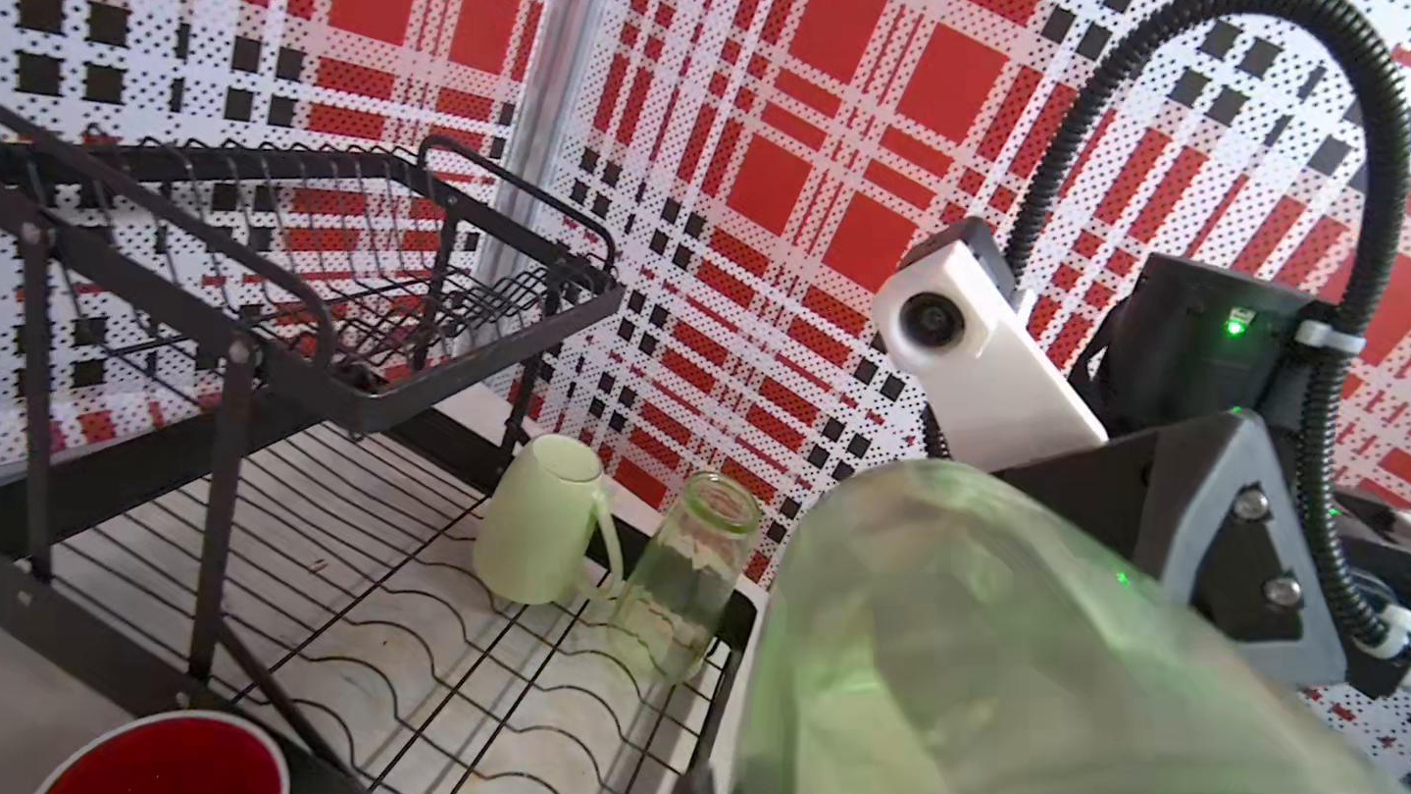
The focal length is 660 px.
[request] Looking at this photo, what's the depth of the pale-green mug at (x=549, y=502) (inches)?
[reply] 18.8 inches
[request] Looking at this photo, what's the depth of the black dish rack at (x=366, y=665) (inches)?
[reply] 16.9 inches
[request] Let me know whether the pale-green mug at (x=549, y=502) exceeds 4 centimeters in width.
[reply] yes
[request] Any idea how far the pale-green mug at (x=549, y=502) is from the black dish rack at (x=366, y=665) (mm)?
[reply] 151 millimeters
